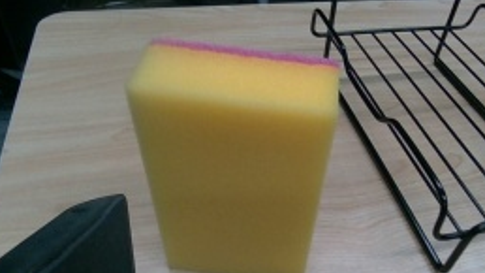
From what you can see, is the sponge too wide to fit between fingers opened to 11 cm?
A. No B. Yes
Answer:
A.
Which way, left or right, should the sponge be dragged across the image to reach the rack located at (472,153)?
A. right B. left
Answer:
A.
Imagine the robot picked up the rack located at (472,153) and placed it at the sponge. Would it have moved the object closer to the camera or farther from the camera?
A. closer B. farther
Answer:
A.
